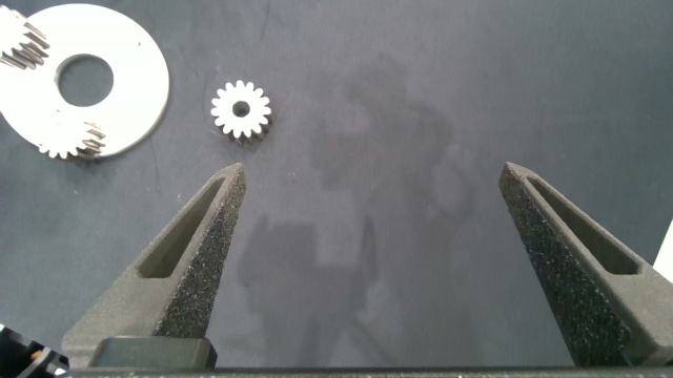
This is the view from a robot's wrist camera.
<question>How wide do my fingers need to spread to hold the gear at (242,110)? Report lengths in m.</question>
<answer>0.049 meters</answer>
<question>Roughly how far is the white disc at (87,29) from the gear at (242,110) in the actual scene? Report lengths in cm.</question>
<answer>15.3 centimeters</answer>
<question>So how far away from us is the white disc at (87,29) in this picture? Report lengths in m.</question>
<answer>0.303 meters</answer>
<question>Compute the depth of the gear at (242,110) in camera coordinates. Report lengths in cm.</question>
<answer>31.6 centimeters</answer>
